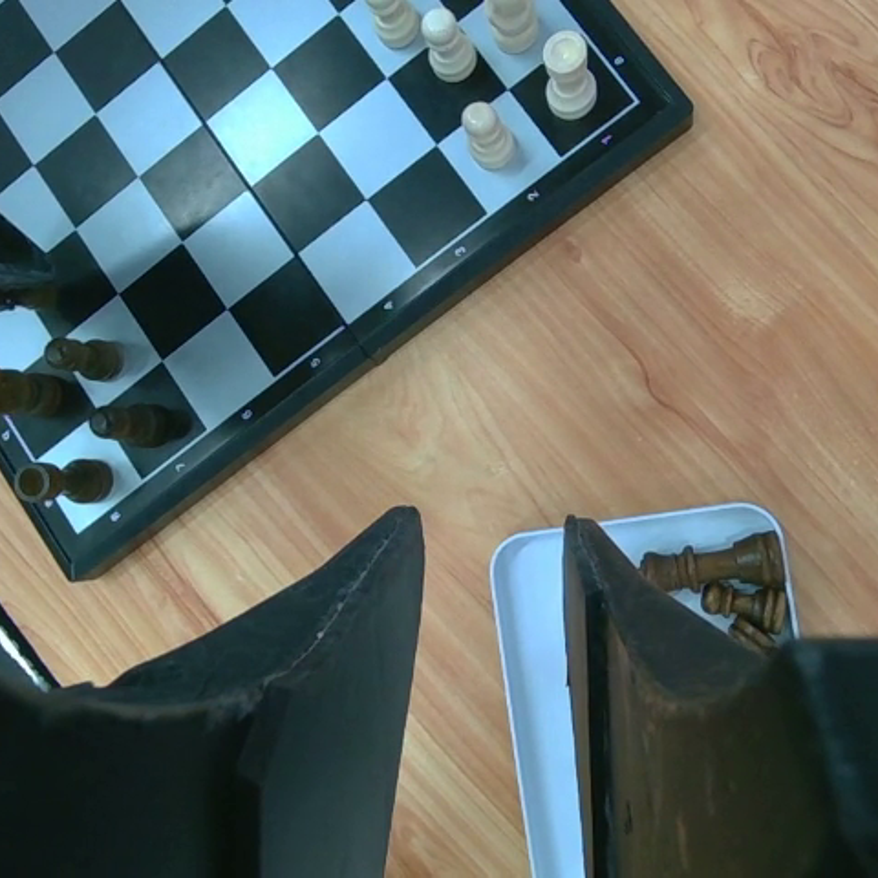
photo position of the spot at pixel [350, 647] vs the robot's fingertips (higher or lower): lower
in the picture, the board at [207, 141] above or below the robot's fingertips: above
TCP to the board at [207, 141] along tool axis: 7.4 inches
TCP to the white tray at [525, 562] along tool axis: 2.5 inches
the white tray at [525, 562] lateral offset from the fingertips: right: 0.3 inches
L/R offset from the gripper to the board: left: 4.4 inches
